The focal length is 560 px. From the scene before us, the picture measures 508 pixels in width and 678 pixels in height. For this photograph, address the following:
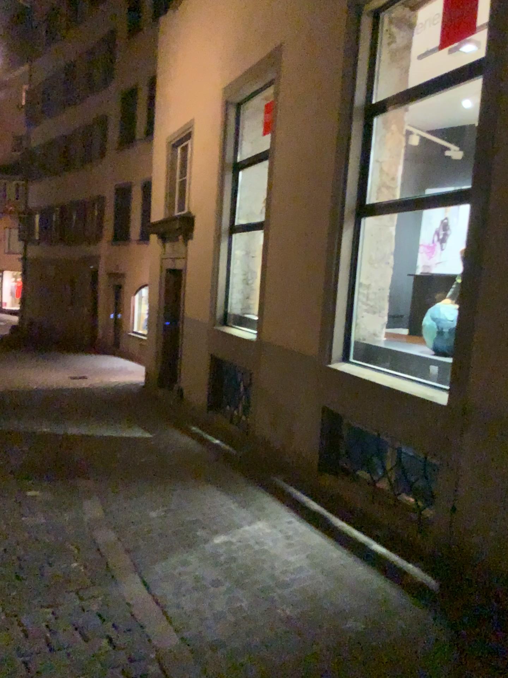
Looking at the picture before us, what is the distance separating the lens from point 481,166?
334cm

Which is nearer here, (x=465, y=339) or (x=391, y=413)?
(x=465, y=339)

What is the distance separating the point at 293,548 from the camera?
3.85 meters

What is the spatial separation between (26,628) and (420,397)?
8.97 ft

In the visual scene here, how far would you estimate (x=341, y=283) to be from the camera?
497 cm

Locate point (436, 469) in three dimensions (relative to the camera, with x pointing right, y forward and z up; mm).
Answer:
(1225, 3742, -915)

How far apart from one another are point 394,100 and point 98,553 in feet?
13.2

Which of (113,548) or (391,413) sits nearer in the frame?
(113,548)

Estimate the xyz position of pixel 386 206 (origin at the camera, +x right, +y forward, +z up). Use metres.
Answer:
(1.06, 4.46, 0.99)

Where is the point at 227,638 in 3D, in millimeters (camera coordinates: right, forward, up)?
(-127, 2789, -1524)

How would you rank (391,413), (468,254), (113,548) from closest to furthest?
1. (468,254)
2. (113,548)
3. (391,413)

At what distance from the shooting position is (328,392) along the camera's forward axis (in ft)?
16.2

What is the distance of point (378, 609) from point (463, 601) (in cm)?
51

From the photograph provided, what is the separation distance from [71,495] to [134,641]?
2.12 meters

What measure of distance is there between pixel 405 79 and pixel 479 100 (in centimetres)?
129

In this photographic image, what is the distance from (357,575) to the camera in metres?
3.48

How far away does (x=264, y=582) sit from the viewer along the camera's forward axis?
3355mm

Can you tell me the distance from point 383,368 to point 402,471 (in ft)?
3.01

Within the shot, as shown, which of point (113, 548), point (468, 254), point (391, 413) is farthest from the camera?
point (391, 413)

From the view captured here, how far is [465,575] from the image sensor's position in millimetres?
3424

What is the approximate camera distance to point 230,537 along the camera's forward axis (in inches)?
157

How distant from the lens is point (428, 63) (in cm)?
413
